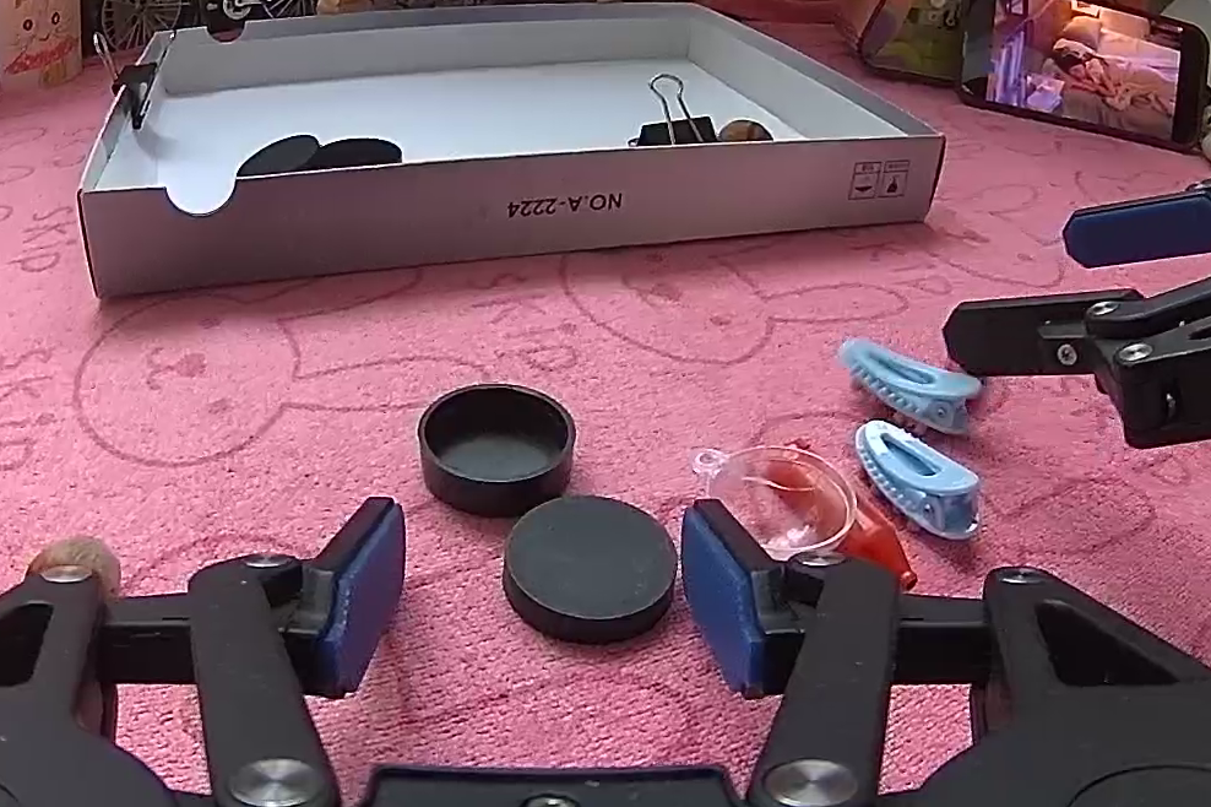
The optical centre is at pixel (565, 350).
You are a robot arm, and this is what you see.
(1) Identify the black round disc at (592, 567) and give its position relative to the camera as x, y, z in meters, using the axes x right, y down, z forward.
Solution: 0.008, 0.052, 0.171
